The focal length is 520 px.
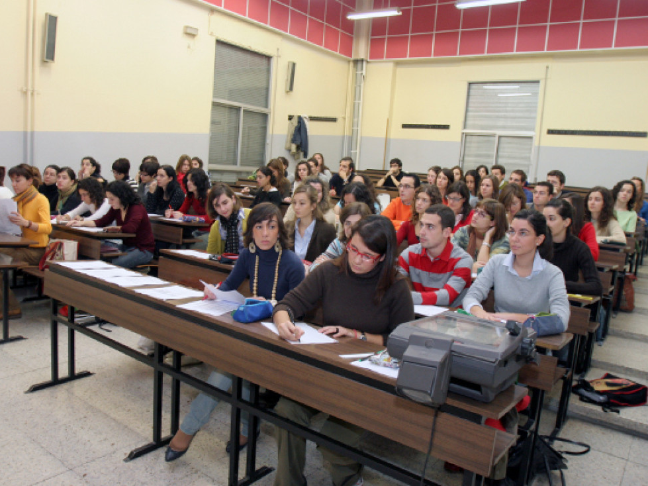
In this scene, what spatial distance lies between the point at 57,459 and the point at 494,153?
32.7ft

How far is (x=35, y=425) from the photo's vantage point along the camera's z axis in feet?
8.52

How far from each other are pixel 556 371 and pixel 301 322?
4.22ft

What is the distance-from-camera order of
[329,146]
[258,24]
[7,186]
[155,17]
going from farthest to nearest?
[329,146]
[258,24]
[155,17]
[7,186]

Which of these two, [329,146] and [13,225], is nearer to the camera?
[13,225]

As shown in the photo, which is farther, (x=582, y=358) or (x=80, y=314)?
(x=80, y=314)

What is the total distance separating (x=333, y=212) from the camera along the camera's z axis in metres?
4.34

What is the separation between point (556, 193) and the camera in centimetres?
612

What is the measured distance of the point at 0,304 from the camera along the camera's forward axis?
394 centimetres

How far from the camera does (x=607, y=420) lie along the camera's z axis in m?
2.95

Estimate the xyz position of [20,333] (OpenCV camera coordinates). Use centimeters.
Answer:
(-224, 67, 383)

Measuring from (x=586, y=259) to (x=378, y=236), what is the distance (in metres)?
1.83

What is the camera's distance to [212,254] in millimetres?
3789

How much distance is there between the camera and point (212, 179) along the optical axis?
9301mm

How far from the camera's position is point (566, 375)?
280 centimetres

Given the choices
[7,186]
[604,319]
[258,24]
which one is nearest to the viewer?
[604,319]

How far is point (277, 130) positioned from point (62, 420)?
8380 mm

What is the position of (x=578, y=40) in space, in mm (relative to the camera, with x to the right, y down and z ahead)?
(4640, -3693, 9454)

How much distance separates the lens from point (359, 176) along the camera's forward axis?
608cm

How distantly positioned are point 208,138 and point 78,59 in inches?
97.2

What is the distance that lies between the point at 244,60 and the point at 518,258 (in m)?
8.06

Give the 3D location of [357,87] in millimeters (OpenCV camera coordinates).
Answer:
(765, -3515, 11752)
